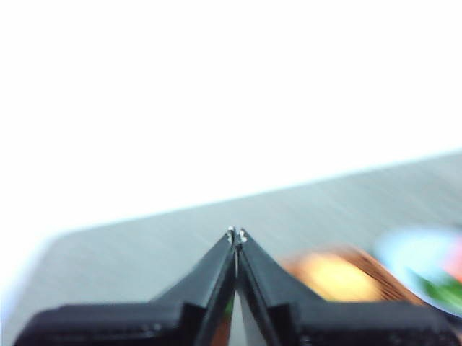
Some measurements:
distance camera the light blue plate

0.535 m

